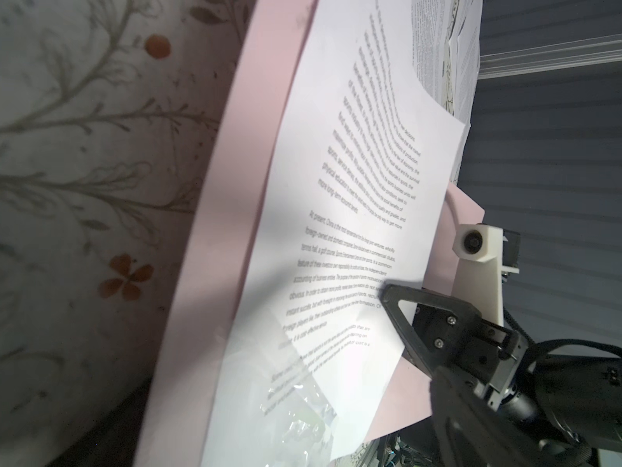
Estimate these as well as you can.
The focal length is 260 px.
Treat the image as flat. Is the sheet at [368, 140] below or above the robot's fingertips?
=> In the image, the sheet at [368, 140] is above the robot's fingertips.
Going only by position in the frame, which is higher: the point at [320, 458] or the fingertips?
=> The fingertips are higher in the frame.
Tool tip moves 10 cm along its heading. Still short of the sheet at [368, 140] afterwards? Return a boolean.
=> false
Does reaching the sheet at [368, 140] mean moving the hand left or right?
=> Pretty sure it's right.
